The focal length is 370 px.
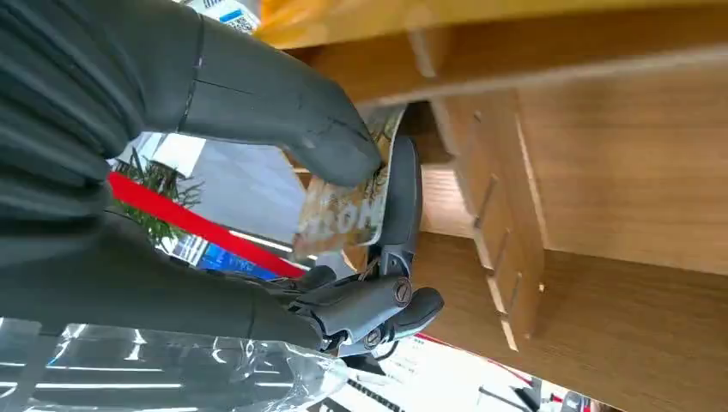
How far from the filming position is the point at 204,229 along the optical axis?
0.958 metres

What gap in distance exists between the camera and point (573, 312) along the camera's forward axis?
8.08 inches

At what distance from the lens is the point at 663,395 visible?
0.169 metres

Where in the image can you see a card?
(343,210)

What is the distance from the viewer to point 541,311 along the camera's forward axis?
0.705 feet

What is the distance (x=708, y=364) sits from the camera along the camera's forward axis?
16.6 centimetres
